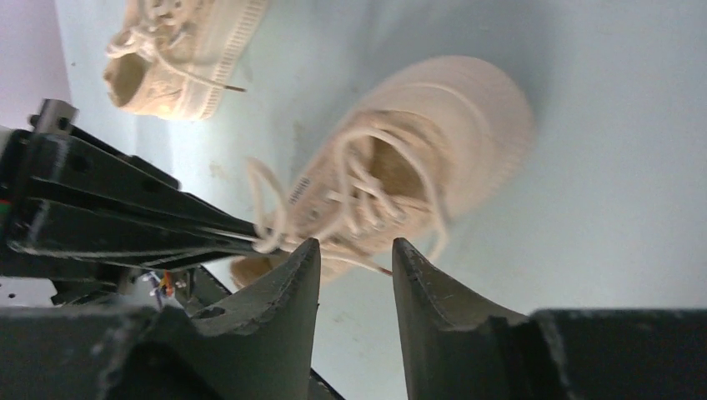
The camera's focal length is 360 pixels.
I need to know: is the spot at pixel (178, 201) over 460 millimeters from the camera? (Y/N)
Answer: N.
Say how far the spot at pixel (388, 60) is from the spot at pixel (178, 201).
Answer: 161 millimeters.
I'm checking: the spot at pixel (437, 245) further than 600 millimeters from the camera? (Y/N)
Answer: N.
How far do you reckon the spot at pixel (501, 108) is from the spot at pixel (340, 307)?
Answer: 251 millimeters.
